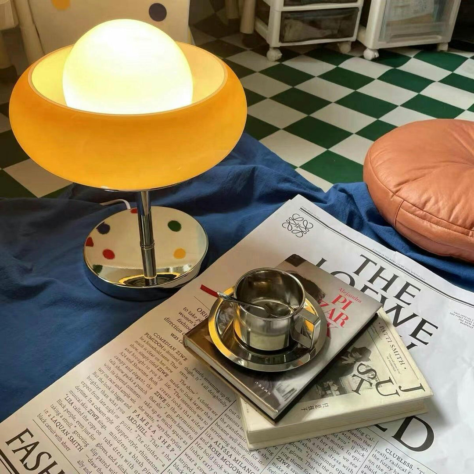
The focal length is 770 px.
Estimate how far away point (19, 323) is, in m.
0.93
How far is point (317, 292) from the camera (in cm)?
91.0
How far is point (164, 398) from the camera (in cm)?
84.1
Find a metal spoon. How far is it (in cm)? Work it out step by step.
Location: (265, 307)
Opposite edges: (217, 294), (290, 311)
Span in pixels = √((290 − 217)² + (311 − 294)²) = 75 px
True span ≈ 8.3 cm
Distance from the camera = focal length × true span / span in pixels = 770 × 8.3 / 75 = 85.2 cm
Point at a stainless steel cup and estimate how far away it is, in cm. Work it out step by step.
Location: (276, 324)
Opposite edges: (240, 278), (309, 348)
Span in pixels = √((309 − 240)² + (348 − 278)²) = 98 px
True span ≈ 10.6 cm
Distance from the camera = focal length × true span / span in pixels = 770 × 10.6 / 98 = 83.3 cm
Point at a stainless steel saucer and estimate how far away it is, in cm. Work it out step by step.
Location: (253, 354)
Opposite edges: (209, 330), (315, 354)
Span in pixels = √((315 − 209)² + (354 − 330)²) = 109 px
True span ≈ 11.8 cm
Distance from the camera = focal length × true span / span in pixels = 770 × 11.8 / 109 = 83.4 cm
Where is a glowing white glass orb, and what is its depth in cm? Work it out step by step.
Location: (126, 70)
Opposite edges: (64, 69), (190, 72)
Span in pixels = √((190 − 64)² + (72 − 69)²) = 126 px
True span ≈ 13.4 cm
Distance from the camera = focal length × true span / span in pixels = 770 × 13.4 / 126 = 81.9 cm
